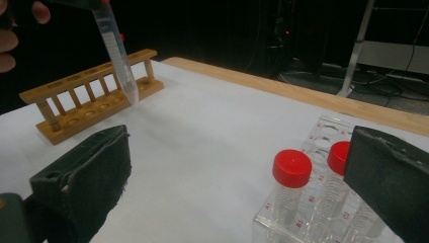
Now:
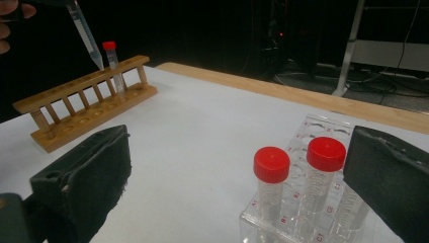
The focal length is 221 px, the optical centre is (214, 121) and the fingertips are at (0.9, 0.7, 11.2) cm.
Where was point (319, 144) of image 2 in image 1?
[341, 148]
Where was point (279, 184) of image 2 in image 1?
[299, 189]
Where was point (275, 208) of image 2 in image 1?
[291, 212]
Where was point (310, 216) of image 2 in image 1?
[325, 221]
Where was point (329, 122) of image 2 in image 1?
[342, 124]
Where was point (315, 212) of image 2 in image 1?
[330, 217]
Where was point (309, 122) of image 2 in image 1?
[322, 123]
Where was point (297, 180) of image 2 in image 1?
[311, 184]
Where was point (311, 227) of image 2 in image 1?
[325, 232]
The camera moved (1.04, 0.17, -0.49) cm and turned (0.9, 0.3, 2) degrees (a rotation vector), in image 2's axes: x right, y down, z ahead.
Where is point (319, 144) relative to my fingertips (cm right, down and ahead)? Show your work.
Match in image 1: (341, 148)
Lens distortion: small
With the camera's turn undone = (341, 148) rotated by (-0.9, -0.3, -2) degrees = (341, 147)
Parallax in x = 341 - 319 = 22 px
Pixels from centre = 341 - 214 = 127 px
Depth = (focal length * move right - pixels from centre * move ahead) / parallax = (221 * 1.04 - 127 * (-0.49)) / 22 = (229.84 - (-62.23)) / 22 = 292.07 / 22 = 13.3 cm
Right of the camera = (x - centre x) * depth / focal length = (319 - 214) * 13.3 / 221 = 6.3 cm
Down from the camera = (y - centre y) * depth / focal length = (144 - 121) * 13.3 / 221 = 1.4 cm
Offset = (right, down, depth) - fingertips = (6.3, 1.4, 13.3) - (0.9, 0.7, 11.2) = (5.4, 0.7, 2.1) cm
Between the fingers? no
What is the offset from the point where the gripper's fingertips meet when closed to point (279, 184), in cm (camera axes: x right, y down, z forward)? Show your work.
Match in image 1: (299, 189)
Lens distortion: small
With the camera's turn undone = (299, 189) rotated by (-0.9, -0.3, -2) degrees = (300, 190)
Parallax in x = 300 - 279 = 21 px
Pixels from centre = 300 - 214 = 86 px
Depth = (focal length * move right - pixels from centre * move ahead) / parallax = (221 * 1.04 - 86 * (-0.49)) / 21 = (229.84 - (-42.14)) / 21 = 271.98 / 21 = 13.0 cm
Right of the camera = (x - centre x) * depth / focal length = (279 - 214) * 13.0 / 221 = 3.8 cm
Down from the camera = (y - centre y) * depth / focal length = (184 - 121) * 13.0 / 221 = 3.7 cm
Offset = (right, down, depth) - fingertips = (3.8, 3.7, 13.0) - (0.9, 0.7, 11.2) = (2.9, 3.0, 1.8) cm
Between the fingers? no
